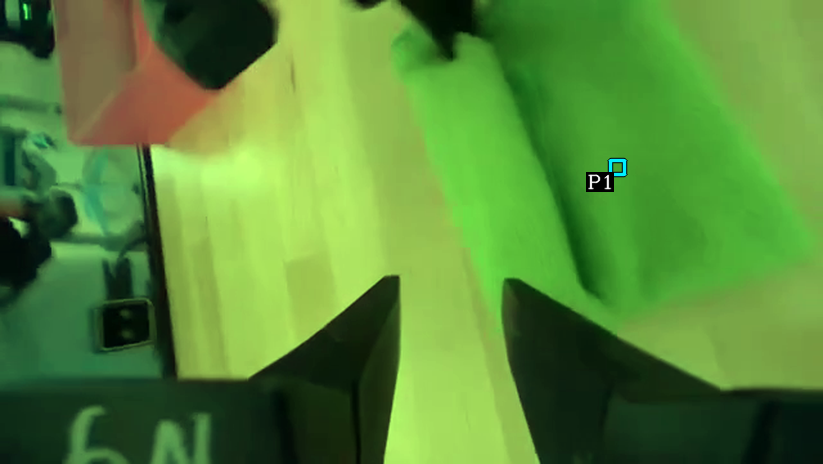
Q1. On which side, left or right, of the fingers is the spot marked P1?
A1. right

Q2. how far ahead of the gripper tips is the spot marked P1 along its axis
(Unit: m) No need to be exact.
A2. 0.07 metres

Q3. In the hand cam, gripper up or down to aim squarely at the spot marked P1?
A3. up

